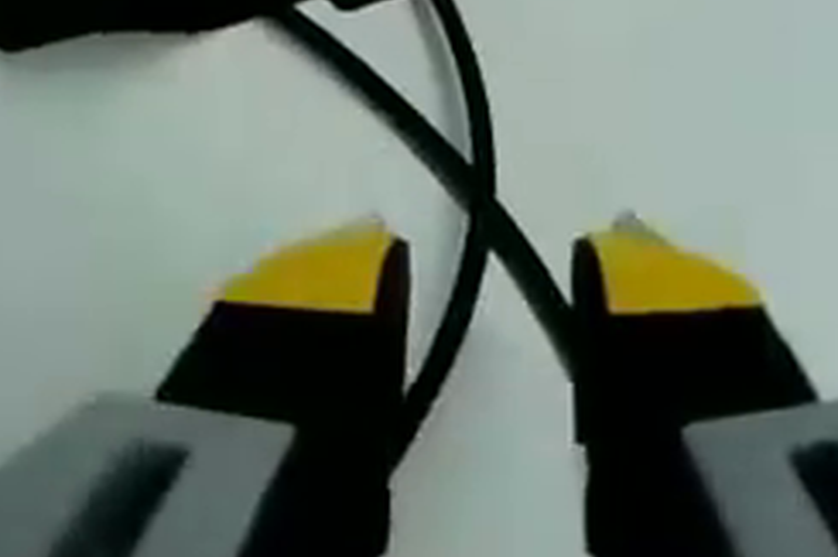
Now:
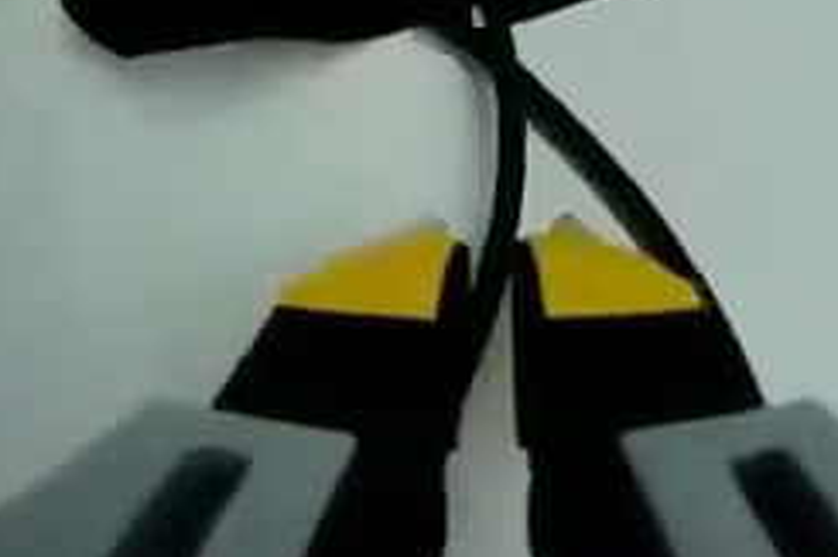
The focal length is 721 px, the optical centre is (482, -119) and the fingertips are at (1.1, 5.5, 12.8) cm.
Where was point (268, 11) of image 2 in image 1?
[128, 9]
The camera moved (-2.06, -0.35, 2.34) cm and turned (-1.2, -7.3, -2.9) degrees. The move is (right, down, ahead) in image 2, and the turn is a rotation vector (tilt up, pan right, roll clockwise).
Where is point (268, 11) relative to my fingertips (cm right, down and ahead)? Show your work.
Same point in image 1: (128, 9)
Lens distortion: too large to triangulate
Depth ~ 14.0 cm
Right of the camera ~ -4.3 cm
Down from the camera ~ 2.6 cm
From the fingertips = (right, down, depth) - fingertips = (-4.3, 2.6, 14.0) - (1.1, 5.5, 12.8) = (-5.4, -2.9, 1.2) cm
Between the fingers? no
